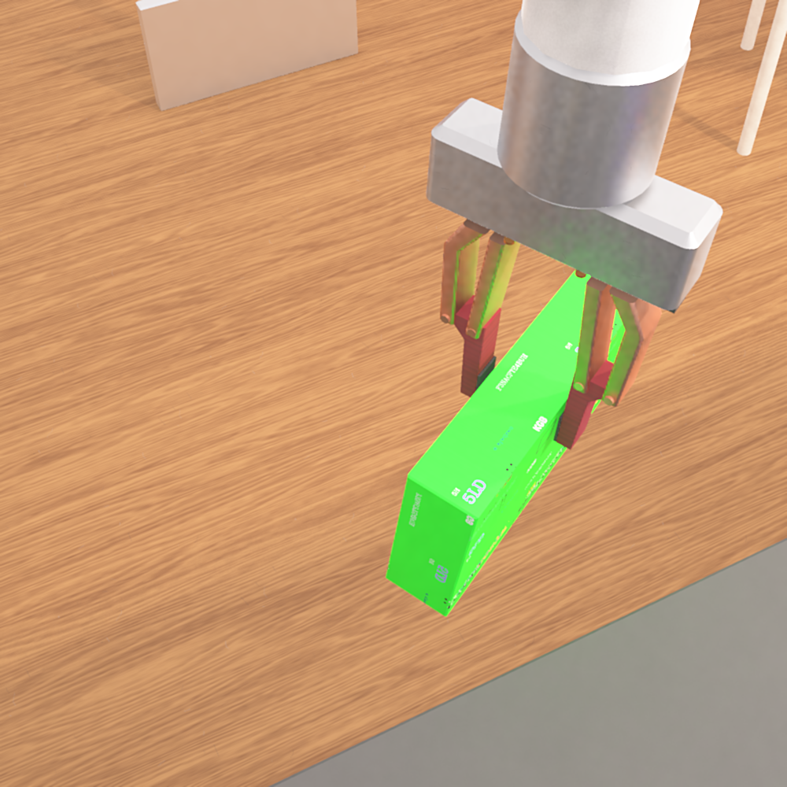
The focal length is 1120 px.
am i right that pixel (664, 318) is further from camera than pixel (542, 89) yes
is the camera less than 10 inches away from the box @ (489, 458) no
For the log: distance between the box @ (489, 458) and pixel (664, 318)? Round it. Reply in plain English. My estimate is 63 inches.
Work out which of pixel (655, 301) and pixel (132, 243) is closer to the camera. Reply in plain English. That would be pixel (655, 301).
